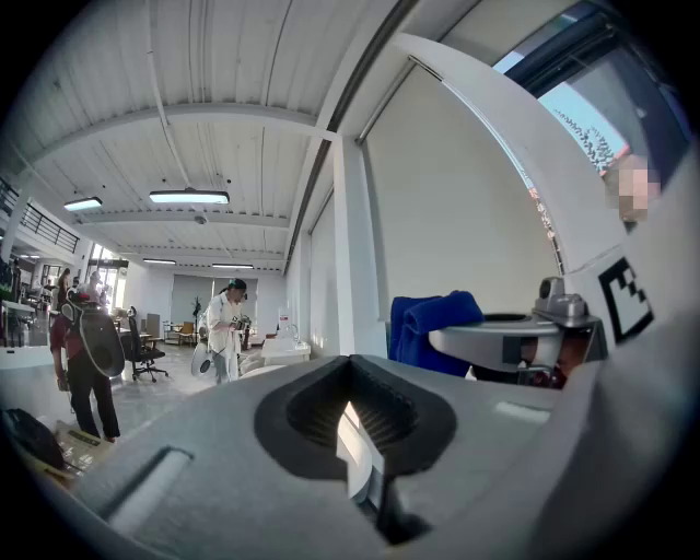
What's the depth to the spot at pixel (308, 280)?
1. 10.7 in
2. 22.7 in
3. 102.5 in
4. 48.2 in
3
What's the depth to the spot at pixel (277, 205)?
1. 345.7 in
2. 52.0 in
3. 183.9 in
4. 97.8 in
4
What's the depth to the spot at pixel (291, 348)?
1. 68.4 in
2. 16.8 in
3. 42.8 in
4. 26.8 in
1
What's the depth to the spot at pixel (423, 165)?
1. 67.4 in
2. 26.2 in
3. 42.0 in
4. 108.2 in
2
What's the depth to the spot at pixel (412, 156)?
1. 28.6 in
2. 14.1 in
1
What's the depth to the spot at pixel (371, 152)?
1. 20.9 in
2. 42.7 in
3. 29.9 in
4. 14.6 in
2
